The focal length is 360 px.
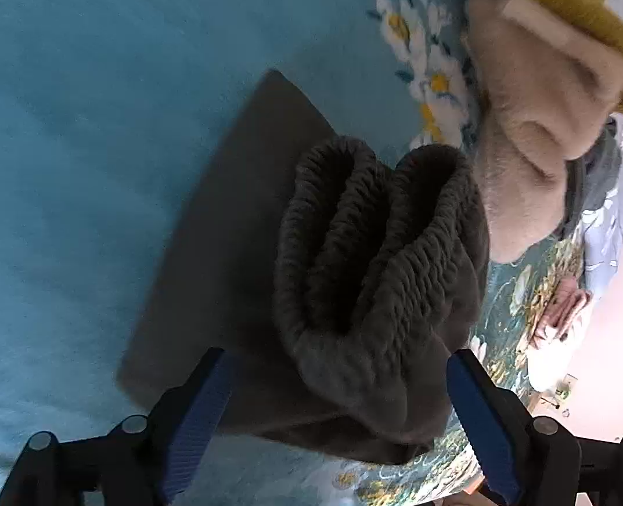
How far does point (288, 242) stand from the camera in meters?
0.188

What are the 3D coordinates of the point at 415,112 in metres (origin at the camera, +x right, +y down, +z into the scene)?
(0.080, -0.109, 0.254)

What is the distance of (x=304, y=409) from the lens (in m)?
0.250

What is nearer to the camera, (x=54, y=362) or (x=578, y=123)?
(x=54, y=362)

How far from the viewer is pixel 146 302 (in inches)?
7.33

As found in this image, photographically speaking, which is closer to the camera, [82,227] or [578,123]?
[82,227]

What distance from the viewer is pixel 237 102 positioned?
181mm

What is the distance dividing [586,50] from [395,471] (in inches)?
21.68

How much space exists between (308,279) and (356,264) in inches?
1.04

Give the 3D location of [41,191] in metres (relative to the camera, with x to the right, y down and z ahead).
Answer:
(-0.132, -0.029, 0.135)

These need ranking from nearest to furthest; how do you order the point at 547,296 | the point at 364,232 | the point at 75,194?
the point at 75,194
the point at 364,232
the point at 547,296

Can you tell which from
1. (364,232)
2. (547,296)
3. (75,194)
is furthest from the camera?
(547,296)

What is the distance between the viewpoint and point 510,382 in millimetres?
688

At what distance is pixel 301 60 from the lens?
0.193 metres

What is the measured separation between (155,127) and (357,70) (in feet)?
0.445

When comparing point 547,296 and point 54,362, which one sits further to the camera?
point 547,296

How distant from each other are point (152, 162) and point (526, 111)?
0.895ft

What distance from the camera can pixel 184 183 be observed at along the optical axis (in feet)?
0.590

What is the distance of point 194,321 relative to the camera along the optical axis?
20.5 centimetres

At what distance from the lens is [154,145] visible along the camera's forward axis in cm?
16.4

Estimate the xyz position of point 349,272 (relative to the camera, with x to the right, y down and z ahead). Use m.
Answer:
(0.020, 0.010, 0.185)

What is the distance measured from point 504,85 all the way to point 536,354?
2.310ft

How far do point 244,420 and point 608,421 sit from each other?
2437mm
